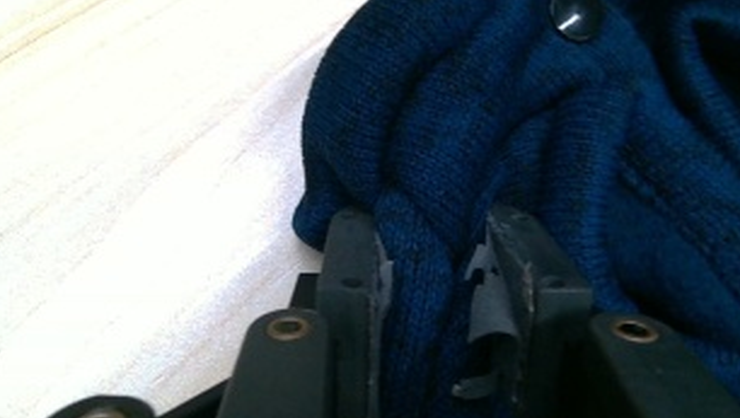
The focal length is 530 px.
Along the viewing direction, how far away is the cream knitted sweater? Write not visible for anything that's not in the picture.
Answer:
not visible
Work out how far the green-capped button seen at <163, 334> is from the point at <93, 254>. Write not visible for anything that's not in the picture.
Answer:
not visible
Give a pixel on the sweater, and its distance along the optical axis in m. Write not visible for anything that's not in the picture.
Answer:
<721, 175>, 0.092 meters
At which pixel can you see the black button, and how far away, in m? Write not visible for anything that's not in the picture.
Answer:
<576, 13>, 0.102 meters
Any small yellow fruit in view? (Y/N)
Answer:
N
